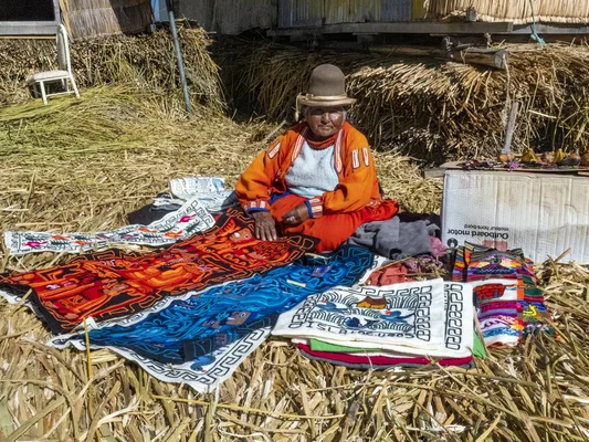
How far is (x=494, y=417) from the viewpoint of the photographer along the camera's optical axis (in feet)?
7.20

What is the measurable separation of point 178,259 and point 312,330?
1124 millimetres

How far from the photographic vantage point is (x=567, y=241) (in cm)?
347

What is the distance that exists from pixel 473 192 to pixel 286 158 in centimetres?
111

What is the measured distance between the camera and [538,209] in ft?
11.4

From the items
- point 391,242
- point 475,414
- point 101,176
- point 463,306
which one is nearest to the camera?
point 475,414

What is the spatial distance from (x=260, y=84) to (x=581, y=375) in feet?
21.9

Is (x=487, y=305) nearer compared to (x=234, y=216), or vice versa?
(x=487, y=305)

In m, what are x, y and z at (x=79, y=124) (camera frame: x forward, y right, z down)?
(6.88, -2.30, -1.03)

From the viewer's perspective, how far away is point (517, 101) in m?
5.47

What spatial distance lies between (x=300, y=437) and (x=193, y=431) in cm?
36

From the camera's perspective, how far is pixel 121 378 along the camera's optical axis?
2.41 m

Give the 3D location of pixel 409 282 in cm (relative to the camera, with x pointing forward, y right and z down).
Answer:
(317, 56, 30)

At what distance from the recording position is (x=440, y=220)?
12.5ft

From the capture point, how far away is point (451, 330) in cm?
257

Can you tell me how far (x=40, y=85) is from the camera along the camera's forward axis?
25.3 feet

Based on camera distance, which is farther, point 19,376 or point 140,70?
point 140,70

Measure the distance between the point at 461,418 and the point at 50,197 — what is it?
355 cm

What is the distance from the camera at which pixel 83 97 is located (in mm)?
7627

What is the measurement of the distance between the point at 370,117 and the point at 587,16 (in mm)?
2120

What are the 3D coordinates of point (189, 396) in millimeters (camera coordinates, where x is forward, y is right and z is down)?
(2310, -376, 627)

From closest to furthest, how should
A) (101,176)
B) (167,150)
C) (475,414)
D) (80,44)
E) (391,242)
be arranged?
(475,414), (391,242), (101,176), (167,150), (80,44)

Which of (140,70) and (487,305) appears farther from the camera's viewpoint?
(140,70)
